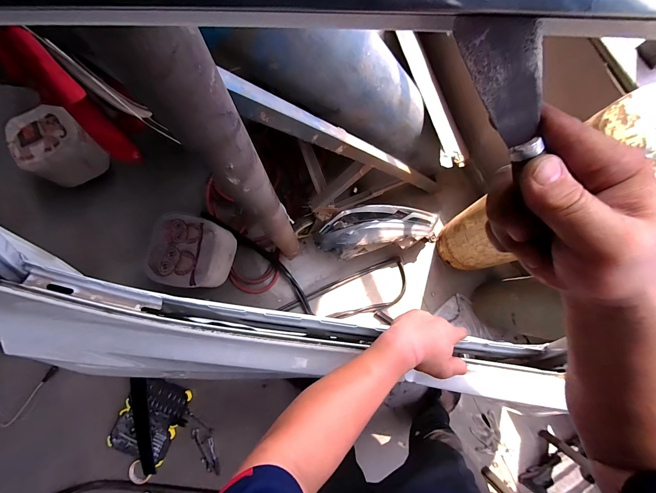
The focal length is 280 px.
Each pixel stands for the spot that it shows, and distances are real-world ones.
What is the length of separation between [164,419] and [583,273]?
1.52m

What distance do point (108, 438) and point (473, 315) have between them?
65.44 inches

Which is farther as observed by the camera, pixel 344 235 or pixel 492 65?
pixel 344 235

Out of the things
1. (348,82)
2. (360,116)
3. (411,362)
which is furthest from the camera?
(360,116)

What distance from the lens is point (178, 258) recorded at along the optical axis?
108.5cm

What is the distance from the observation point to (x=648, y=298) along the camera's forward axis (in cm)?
17.9

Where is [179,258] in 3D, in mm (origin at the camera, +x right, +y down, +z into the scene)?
(-583, 45, 1083)

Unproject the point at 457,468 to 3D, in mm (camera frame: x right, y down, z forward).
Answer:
(278, 475, 590)

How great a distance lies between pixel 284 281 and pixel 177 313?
826 mm

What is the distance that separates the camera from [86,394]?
46.64 inches

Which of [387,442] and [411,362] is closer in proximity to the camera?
[411,362]

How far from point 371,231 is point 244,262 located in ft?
2.02

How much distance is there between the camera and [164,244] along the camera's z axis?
1.09 m

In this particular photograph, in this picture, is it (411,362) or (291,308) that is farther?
(291,308)

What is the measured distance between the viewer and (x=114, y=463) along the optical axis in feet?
3.95

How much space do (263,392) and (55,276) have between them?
0.98 meters

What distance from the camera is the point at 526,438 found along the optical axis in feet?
3.82

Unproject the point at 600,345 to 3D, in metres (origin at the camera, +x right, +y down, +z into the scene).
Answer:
(0.220, 0.080, 0.222)

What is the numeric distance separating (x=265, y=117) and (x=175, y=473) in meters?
1.44

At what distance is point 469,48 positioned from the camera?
141 mm

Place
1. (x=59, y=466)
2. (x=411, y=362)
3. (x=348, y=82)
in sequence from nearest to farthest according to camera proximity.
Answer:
(x=411, y=362)
(x=348, y=82)
(x=59, y=466)

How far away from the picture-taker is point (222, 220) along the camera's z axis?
136.6cm

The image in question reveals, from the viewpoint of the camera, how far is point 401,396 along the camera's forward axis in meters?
1.21
